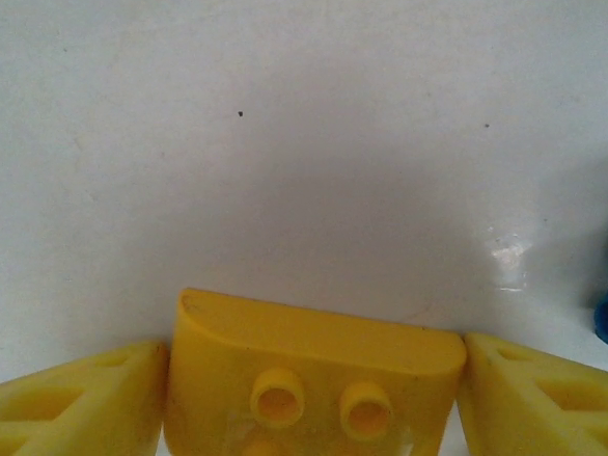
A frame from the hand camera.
From the wrist camera view, how far is the yellow lego at (313, 346) from the fingertips? No need to be exact.
Answer: 20 millimeters
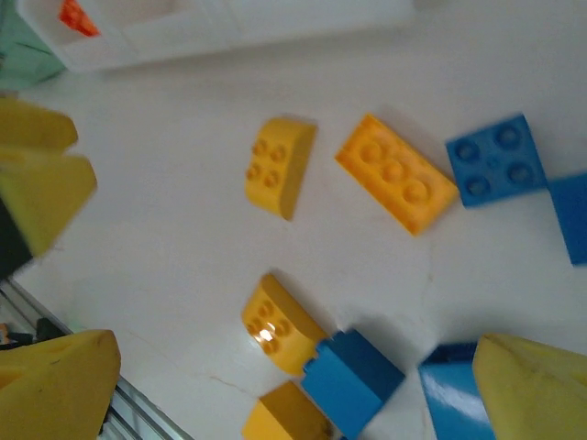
From the wrist camera view, how far is the yellow brick at (280, 325) from the fingertips? No need to be exact.
Answer: 128 millimeters
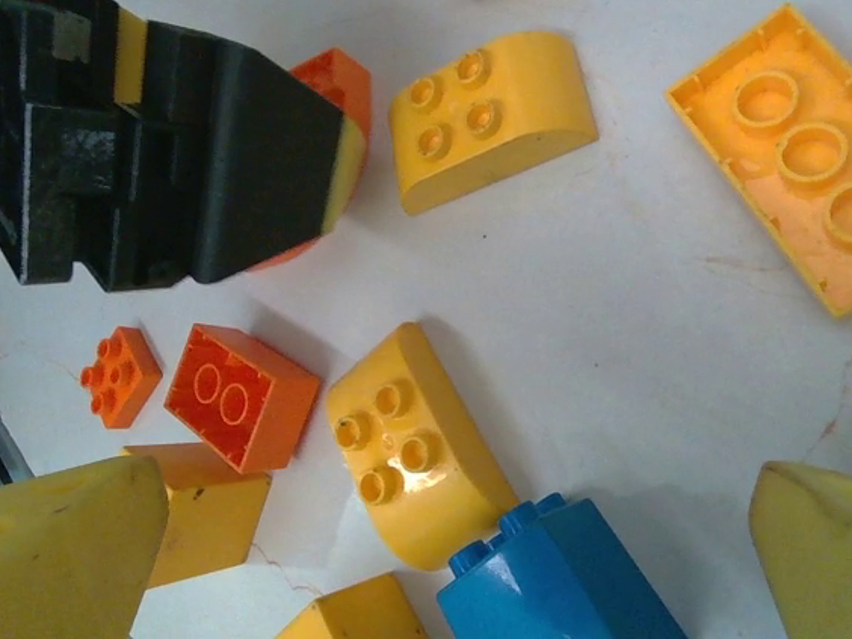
From the wrist camera view, how far is the small orange brick at (121, 375) from the fingertips? No need to be exact.
Answer: 200 millimeters
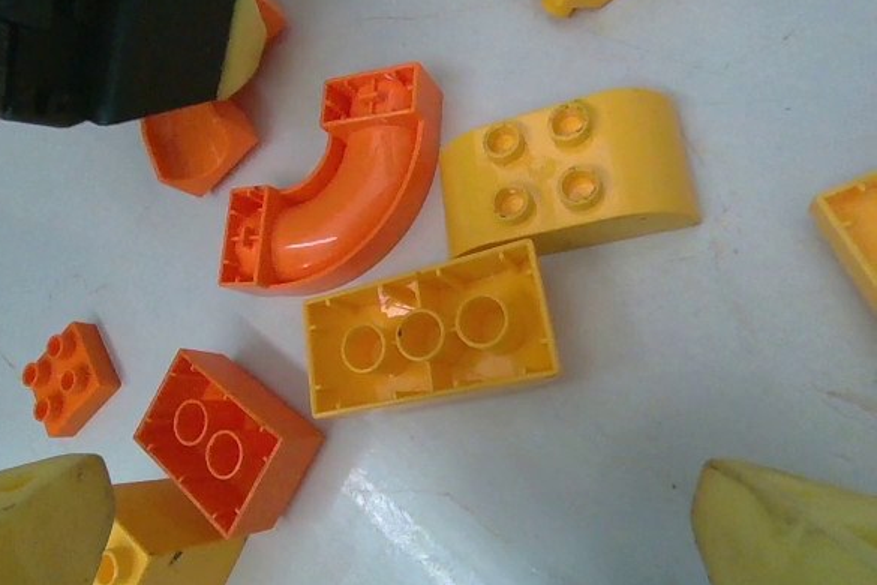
From the wrist camera view, how far is the upturned orange brick at (228, 441) from the fingertips? No need to be exact.
Answer: 89 millimeters
